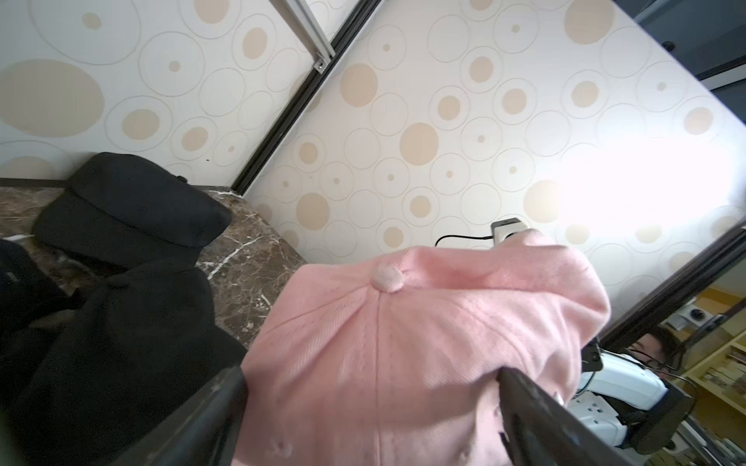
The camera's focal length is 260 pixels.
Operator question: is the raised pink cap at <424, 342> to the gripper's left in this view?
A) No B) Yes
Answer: A
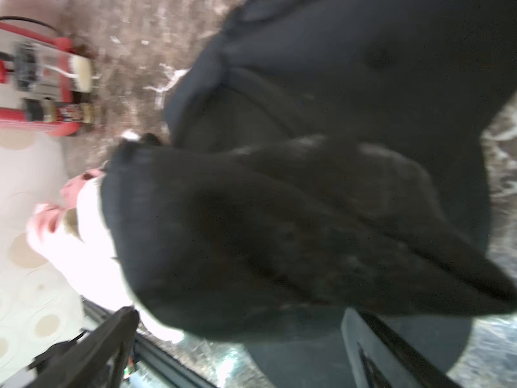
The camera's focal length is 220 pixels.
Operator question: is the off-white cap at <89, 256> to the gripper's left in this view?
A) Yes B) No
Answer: A
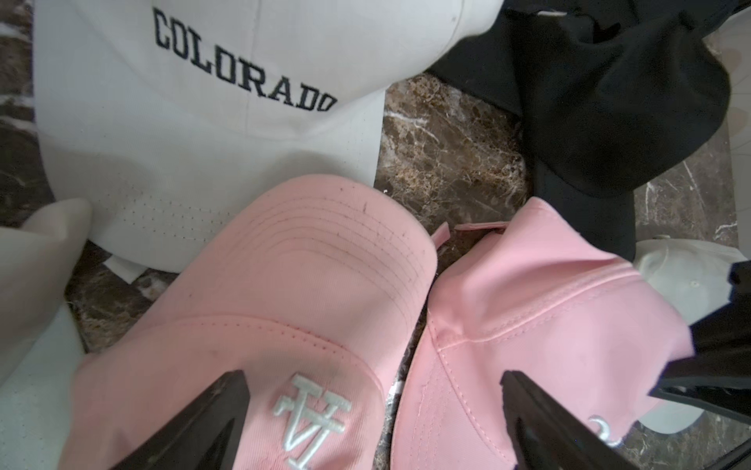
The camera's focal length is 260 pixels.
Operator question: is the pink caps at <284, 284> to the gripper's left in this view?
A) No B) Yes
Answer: B
